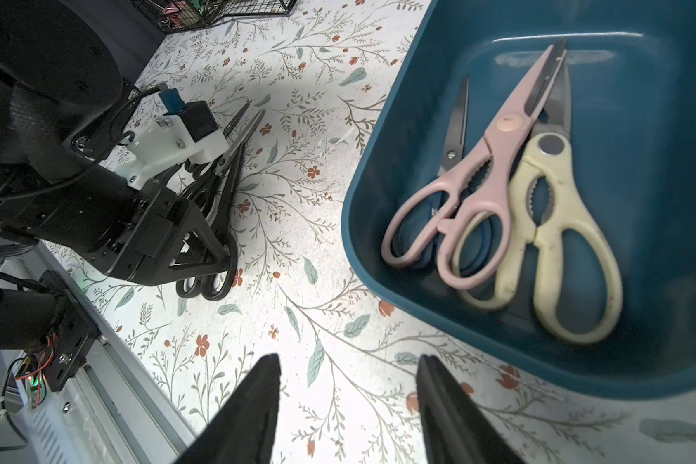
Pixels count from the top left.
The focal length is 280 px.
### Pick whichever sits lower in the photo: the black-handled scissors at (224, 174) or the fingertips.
The fingertips.

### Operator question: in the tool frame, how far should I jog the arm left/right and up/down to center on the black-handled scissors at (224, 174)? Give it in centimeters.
15.5 cm left, 2.4 cm down.

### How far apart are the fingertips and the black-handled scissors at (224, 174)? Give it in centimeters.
29.9 cm.

